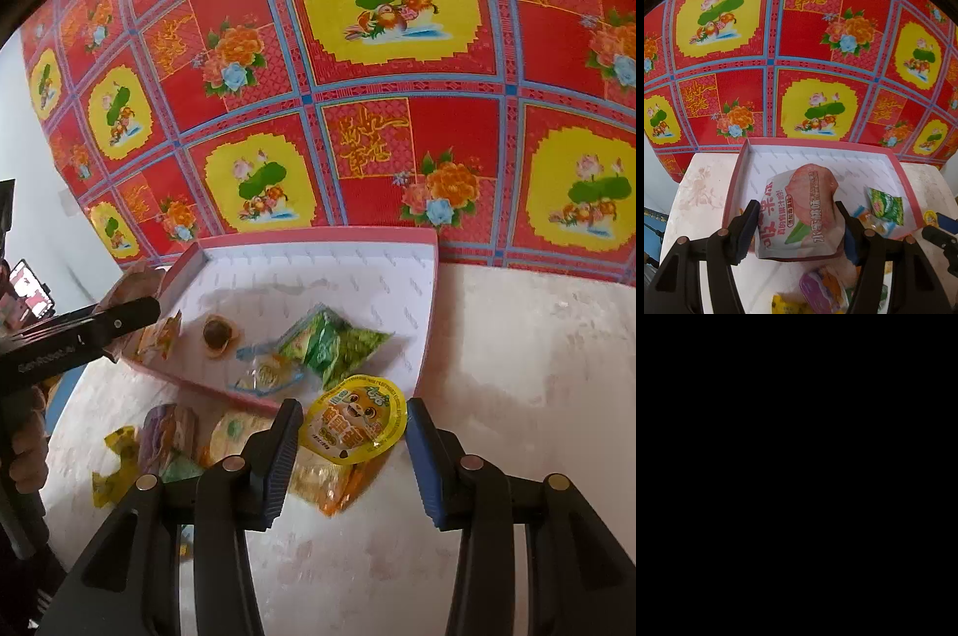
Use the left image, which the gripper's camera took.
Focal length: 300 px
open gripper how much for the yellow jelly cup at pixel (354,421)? 4.2 cm.
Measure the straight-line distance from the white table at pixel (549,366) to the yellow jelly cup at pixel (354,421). 14.8 cm.
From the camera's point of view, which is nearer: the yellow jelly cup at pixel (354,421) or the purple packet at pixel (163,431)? The yellow jelly cup.
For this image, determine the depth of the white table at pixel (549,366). 17.5 cm.
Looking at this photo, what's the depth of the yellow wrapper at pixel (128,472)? 16.1 cm.
